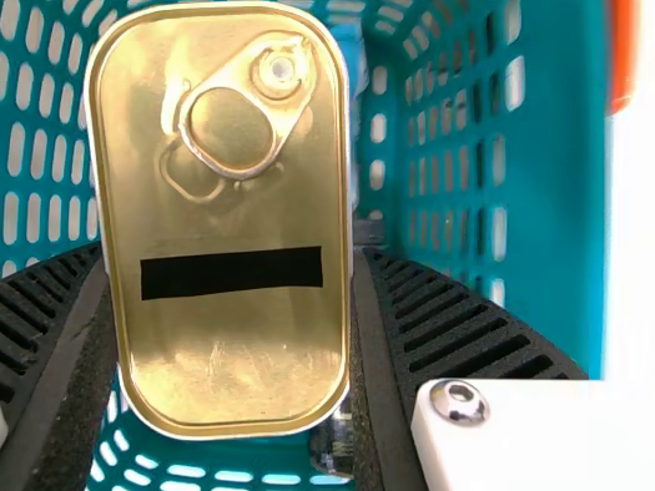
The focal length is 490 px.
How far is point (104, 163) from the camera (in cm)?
10.9
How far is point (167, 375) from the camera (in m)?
0.115
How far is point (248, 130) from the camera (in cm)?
10.9
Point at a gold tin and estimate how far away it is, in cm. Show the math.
Position in the image: (217, 99)
Endpoints: (213, 3), (228, 436)
Size in the image = √((228 - 213)² + (436 - 3)²) = 433 px
Actual size ≈ 10.1 cm
Depth = focal length × actual size / size in the image = 490 × 10.1 / 433 = 11.4 cm
